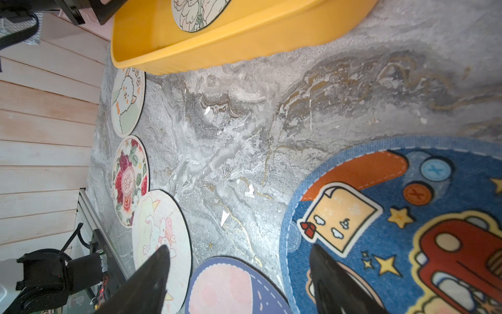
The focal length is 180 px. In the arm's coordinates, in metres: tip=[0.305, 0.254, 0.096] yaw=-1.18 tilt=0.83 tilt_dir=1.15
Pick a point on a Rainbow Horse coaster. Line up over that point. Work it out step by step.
Rainbow Horse coaster: at (398, 206)
Where the gripper would land: (296, 222)
Gap right in the picture ≈ 0.072 m
Gap up in the picture ≈ 0.021 m
Picture right, in the arm's axes = (cos(yaw), sin(yaw)) = (cos(-1.18), sin(-1.18)) = (0.381, -0.925)
Picture up, in the arm's axes = (-sin(yaw), cos(yaw)) = (0.925, 0.381)
Move = gap right × picture right + gap up × picture up = 0.072 × (0.381, -0.925) + 0.021 × (0.925, 0.381) = (0.047, -0.059) m
Goal = tip + move = (0.305, 0.254) + (0.047, -0.059) = (0.352, 0.195) m
Distance to move = √(0.047² + (-0.059)²) = 0.075 m
Lined up before the move (within 0.02 m)? 0.075 ≥ 0.02, so no
